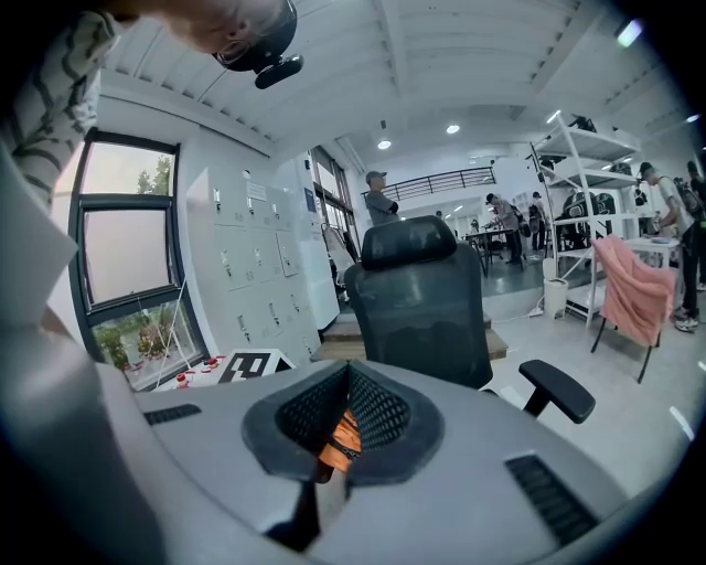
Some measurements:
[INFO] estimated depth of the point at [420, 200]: 456.8 centimeters
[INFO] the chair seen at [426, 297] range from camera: 56.7 centimeters
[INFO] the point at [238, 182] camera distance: 105.8 centimeters
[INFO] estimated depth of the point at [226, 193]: 96.0 centimeters
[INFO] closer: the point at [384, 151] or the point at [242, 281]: the point at [242, 281]
